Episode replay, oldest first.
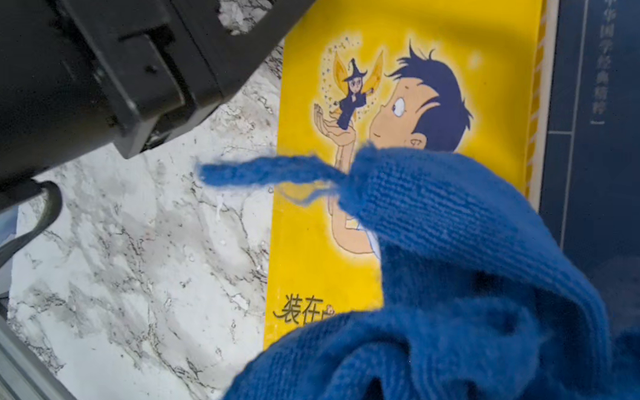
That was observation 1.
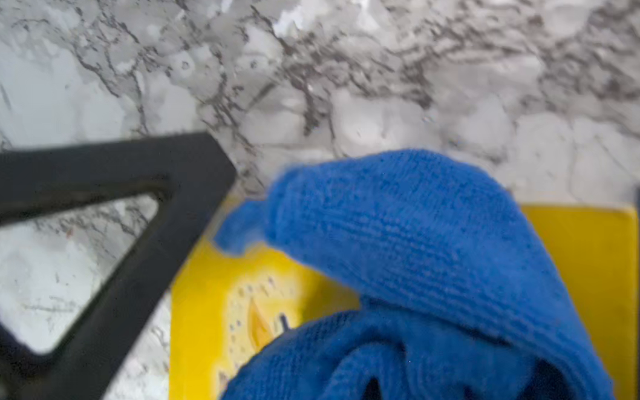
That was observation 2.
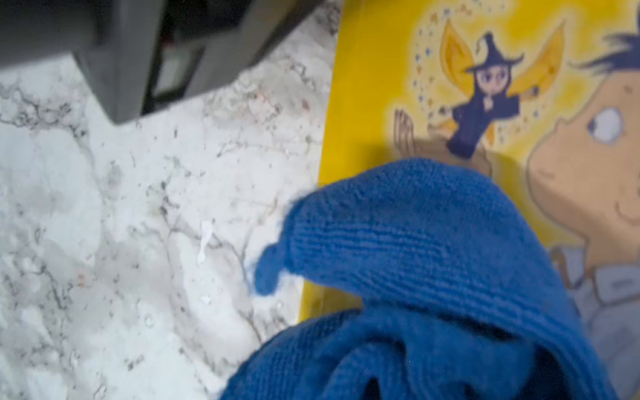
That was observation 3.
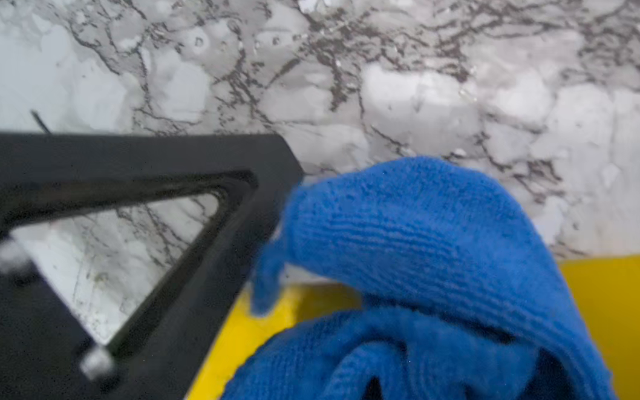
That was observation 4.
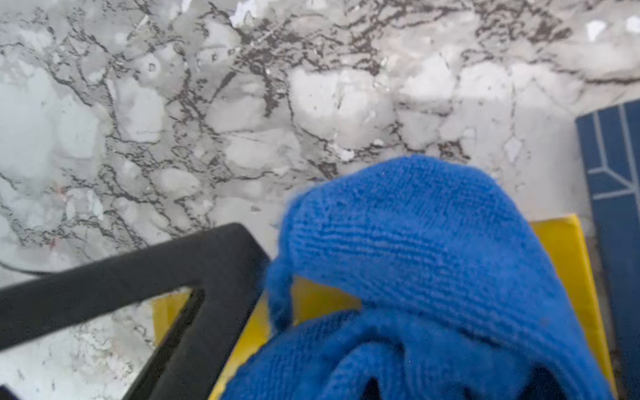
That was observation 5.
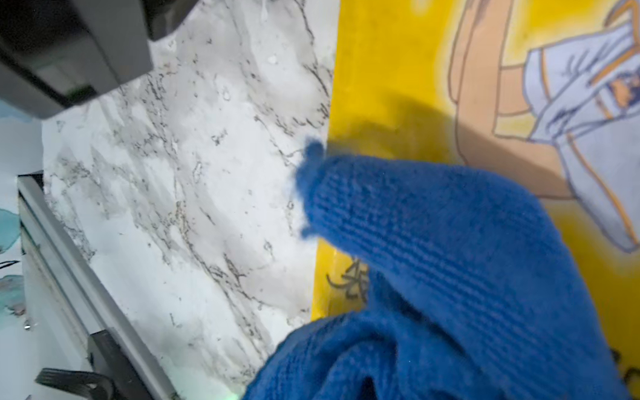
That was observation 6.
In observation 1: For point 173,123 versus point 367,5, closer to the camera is point 173,123.
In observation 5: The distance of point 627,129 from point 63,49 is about 21.9 centimetres.
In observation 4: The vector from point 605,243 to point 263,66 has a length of 11.3 centimetres.
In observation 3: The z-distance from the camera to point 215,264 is 16.2 centimetres.
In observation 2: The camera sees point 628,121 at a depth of 8.2 centimetres.
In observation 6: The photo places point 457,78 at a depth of 8.5 centimetres.
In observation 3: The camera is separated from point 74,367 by 20.8 centimetres.
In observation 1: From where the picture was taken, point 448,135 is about 16.0 centimetres away.
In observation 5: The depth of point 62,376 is 21.1 centimetres.
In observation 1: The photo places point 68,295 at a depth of 41.3 centimetres.
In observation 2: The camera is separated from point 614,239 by 8.2 centimetres.
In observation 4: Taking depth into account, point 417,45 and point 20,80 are 16.6 centimetres apart.
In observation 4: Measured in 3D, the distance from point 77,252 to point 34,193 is 10.4 centimetres.
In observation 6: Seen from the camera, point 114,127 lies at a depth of 25.1 centimetres.
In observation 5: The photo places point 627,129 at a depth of 7.7 centimetres.
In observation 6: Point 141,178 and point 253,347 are 10.7 centimetres apart.
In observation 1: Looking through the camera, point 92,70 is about 13.3 centimetres away.
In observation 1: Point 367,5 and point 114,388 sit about 33.5 centimetres from each other.
